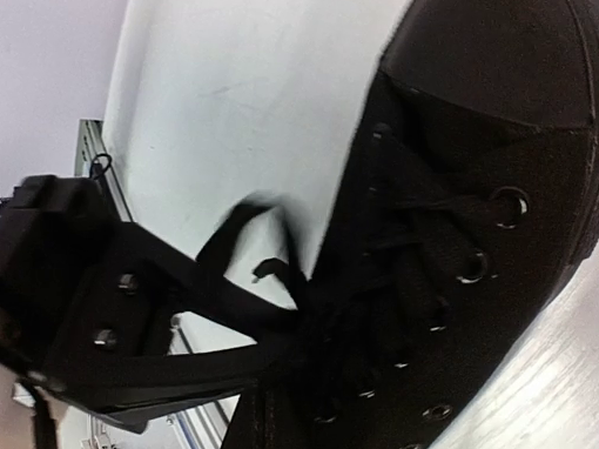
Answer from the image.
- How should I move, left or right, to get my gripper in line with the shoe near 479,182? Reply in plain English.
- To grasp the shoe near 479,182, the jaws have to slide right.
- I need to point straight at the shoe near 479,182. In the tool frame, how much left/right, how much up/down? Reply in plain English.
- The in-plane displacement from the gripper axis to the shoe near 479,182 amounts to 0.048 m to the right and 0.052 m up.
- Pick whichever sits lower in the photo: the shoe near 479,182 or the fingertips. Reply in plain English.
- The fingertips are lower in the photo.
